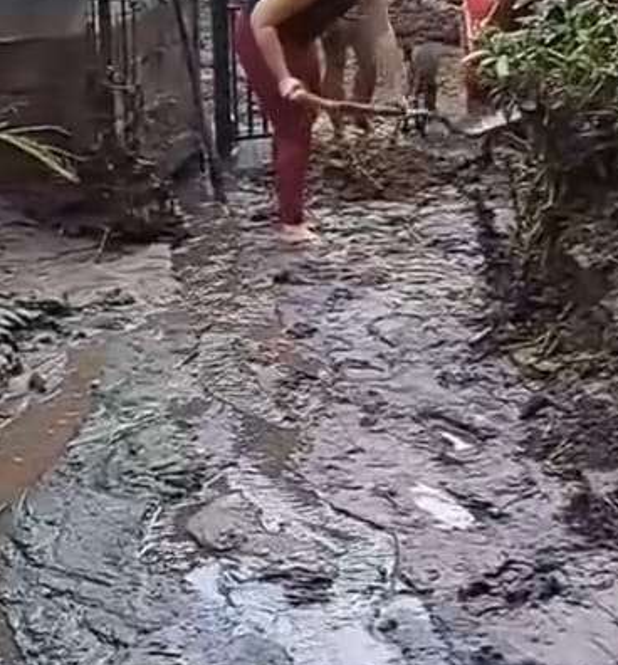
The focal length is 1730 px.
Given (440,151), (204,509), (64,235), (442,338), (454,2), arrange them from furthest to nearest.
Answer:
(454,2), (440,151), (64,235), (442,338), (204,509)

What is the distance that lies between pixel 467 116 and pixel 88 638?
5754 mm

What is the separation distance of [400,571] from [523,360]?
160 centimetres

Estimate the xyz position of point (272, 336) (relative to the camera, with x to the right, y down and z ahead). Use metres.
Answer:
(-0.13, 0.01, 6.38)

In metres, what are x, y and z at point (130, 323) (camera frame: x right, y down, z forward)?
(-0.67, -0.04, 6.51)

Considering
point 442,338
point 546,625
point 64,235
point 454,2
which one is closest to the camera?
point 546,625

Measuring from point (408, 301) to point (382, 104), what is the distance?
8.41 feet

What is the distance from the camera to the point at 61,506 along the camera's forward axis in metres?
4.94

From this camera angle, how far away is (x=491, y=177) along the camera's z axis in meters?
8.41

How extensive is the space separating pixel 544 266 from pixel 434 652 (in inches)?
95.4

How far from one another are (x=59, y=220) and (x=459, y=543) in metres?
3.52

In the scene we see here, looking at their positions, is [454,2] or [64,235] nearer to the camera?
[64,235]

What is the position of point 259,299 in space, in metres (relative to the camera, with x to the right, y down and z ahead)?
(-0.19, -0.13, 6.81)

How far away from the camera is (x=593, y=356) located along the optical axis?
18.7 feet

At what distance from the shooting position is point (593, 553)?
4527 mm

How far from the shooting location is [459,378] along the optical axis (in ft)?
19.2

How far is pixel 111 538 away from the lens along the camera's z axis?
473 cm

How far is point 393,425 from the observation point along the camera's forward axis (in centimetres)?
548

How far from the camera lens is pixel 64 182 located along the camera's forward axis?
778 cm

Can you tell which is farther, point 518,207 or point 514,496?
point 518,207

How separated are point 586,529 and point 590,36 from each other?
1968 millimetres

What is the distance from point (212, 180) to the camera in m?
8.54

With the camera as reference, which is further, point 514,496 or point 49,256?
point 49,256
